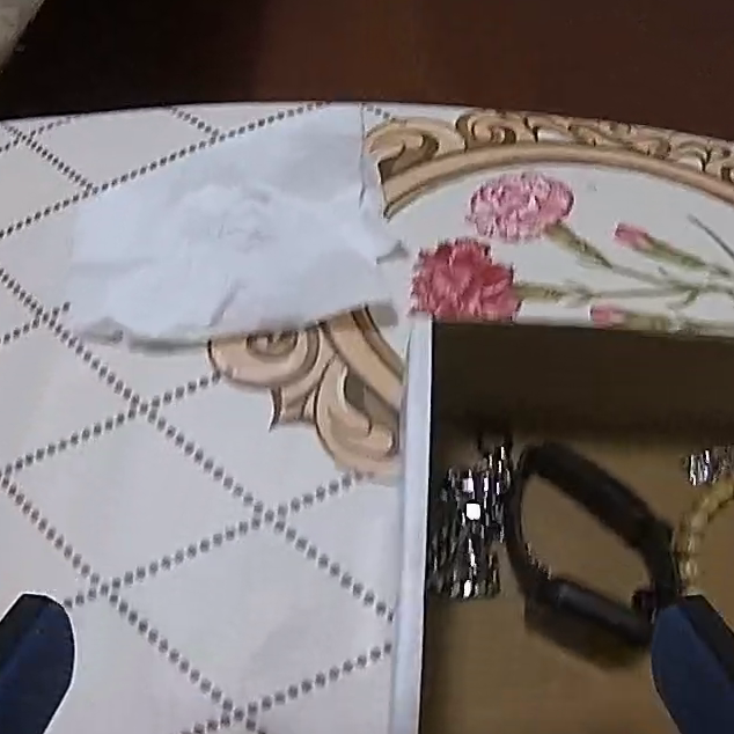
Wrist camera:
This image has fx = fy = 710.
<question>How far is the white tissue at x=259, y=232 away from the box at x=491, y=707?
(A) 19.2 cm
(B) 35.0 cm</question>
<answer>A</answer>
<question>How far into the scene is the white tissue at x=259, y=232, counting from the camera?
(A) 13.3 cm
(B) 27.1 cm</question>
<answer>B</answer>
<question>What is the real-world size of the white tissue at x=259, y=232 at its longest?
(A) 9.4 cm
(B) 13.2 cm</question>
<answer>B</answer>
